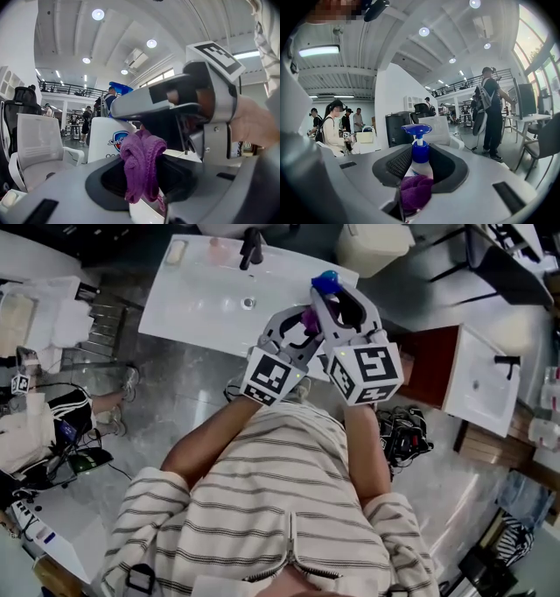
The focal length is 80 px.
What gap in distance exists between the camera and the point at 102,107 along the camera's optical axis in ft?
3.922

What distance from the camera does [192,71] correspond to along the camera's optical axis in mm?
80

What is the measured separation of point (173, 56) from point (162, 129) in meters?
4.997

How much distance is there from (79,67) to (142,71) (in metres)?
4.726

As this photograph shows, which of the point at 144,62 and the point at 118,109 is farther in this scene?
the point at 144,62

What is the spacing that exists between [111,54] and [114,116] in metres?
6.146

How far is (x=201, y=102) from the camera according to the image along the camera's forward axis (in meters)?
0.084

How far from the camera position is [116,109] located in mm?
108

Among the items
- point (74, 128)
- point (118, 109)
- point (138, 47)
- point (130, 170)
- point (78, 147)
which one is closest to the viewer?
point (130, 170)

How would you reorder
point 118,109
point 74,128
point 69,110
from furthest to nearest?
point 69,110, point 74,128, point 118,109

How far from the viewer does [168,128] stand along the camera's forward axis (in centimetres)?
12.1

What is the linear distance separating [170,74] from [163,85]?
16.989 ft

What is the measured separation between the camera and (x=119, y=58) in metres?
4.772

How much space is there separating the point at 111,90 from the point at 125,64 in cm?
503.3

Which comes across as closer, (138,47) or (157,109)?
(157,109)

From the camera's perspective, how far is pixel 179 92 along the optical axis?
0.088 m

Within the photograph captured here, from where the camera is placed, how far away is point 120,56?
15.489ft

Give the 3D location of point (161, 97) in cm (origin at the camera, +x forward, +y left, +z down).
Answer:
(8.8, -2.6, -1.8)

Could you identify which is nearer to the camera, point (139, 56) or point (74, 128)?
point (74, 128)

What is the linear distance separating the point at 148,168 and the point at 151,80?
617.3 cm

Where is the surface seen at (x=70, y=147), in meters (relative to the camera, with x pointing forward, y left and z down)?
(1.882, 2.386, 1.167)

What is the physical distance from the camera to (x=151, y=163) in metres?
0.059

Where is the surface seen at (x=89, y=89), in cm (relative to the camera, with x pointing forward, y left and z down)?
(511.6, 384.5, -178.8)
